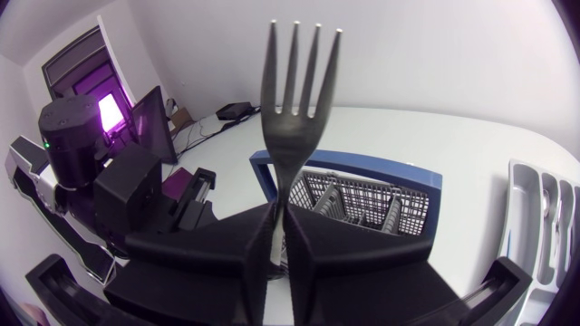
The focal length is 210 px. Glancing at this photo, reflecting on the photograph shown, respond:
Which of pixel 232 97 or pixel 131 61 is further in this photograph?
pixel 131 61

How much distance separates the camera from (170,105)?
4.184ft

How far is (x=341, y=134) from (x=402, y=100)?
0.25 m

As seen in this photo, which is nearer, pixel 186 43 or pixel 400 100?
pixel 400 100

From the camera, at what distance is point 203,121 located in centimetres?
139.6

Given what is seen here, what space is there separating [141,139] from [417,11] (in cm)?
150.1

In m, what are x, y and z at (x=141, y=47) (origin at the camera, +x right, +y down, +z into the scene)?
(-1.790, -1.346, 1.932)

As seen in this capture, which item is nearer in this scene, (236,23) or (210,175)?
(210,175)

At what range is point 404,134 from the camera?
1.610 ft

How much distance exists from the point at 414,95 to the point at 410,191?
476 millimetres

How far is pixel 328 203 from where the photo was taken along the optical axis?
0.30m

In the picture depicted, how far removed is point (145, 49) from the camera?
6.486 feet

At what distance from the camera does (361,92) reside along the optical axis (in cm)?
68.3

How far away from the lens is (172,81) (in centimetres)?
193.5

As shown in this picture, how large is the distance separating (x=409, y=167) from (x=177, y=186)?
77.8 cm

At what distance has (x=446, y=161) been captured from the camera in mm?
355

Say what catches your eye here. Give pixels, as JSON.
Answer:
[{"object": "tines", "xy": [290, 87]}]

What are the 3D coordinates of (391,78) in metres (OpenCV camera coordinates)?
(0.353, -0.240, 0.569)
